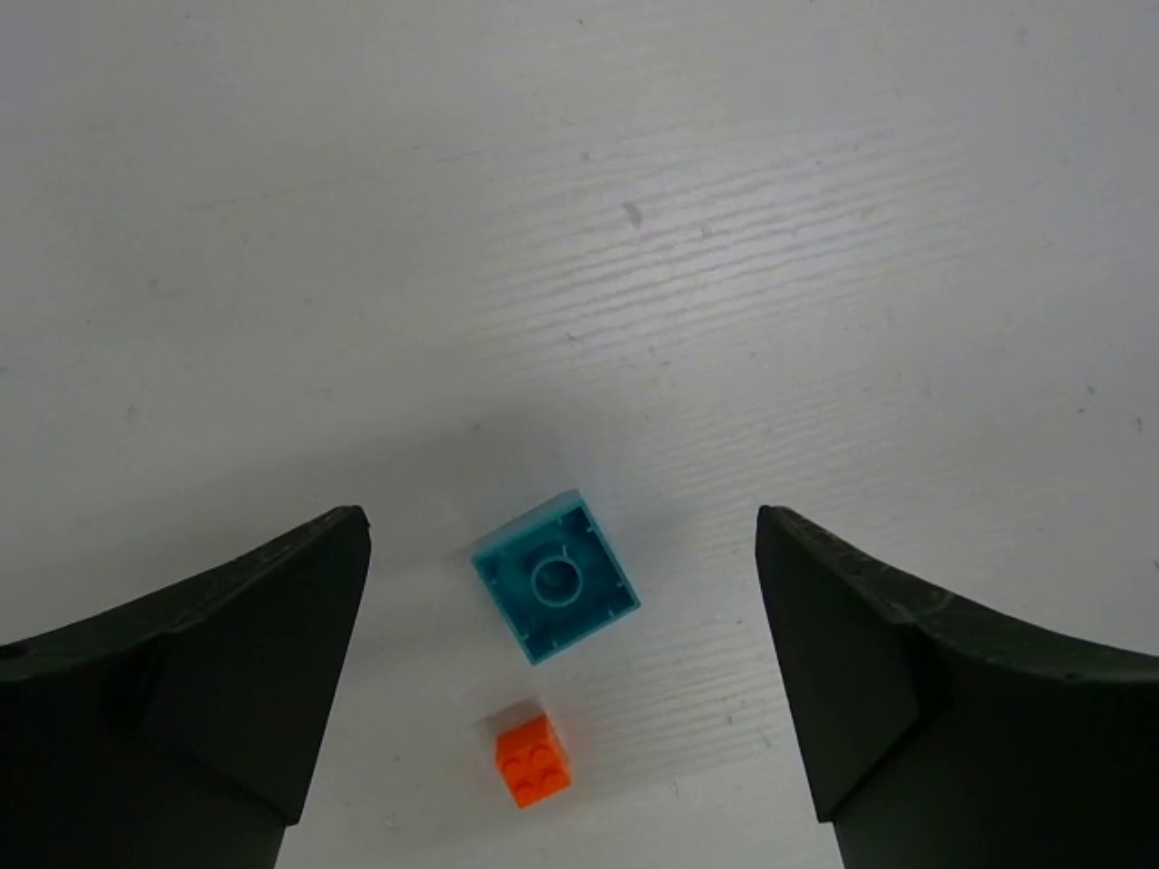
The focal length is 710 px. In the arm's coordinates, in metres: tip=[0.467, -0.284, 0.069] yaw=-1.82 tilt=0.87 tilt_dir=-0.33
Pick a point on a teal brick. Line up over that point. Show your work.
Teal brick: at (555, 578)
Going straight down, the gripper lands at: (551, 508)
Gap right in the image ~ 0.002 m
Gap up in the image ~ -0.018 m
Image right, in the arm's axes = (cos(yaw), sin(yaw)) = (cos(-1.82), sin(-1.82)) = (-0.247, -0.969)
Image up, in the arm's axes = (-sin(yaw), cos(yaw)) = (0.969, -0.247)
Move = gap right * image right + gap up * image up = 0.002 * (-0.247, -0.969) + (-0.018) * (0.969, -0.247) = (-0.018, 0.003) m
New position = tip + move = (0.467, -0.284) + (-0.018, 0.003) = (0.449, -0.281) m
Length of the move = sqrt((-0.018)**2 + 0.003**2) = 0.018 m
Lined up before the move (within 0.02 m)? 0.018 < 0.02, so yes
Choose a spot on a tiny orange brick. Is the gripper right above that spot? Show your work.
Tiny orange brick: at (533, 757)
Going straight down, the gripper lands at: (551, 508)
Gap right in the image ~ -0.004 m
Gap up in the image ~ -0.068 m
Image right, in the arm's axes = (cos(yaw), sin(yaw)) = (cos(-1.82), sin(-1.82)) = (-0.247, -0.969)
Image up, in the arm's axes = (-sin(yaw), cos(yaw)) = (0.969, -0.247)
Move = gap right * image right + gap up * image up = -0.004 * (-0.247, -0.969) + (-0.068) * (0.969, -0.247) = (-0.065, 0.021) m
New position = tip + move = (0.467, -0.284) + (-0.065, 0.021) = (0.402, -0.263) m
Length of the move = sqrt((-0.065)**2 + 0.021**2) = 0.068 m
Lined up (within 0.02 m)? 0.068 >= 0.02, so no
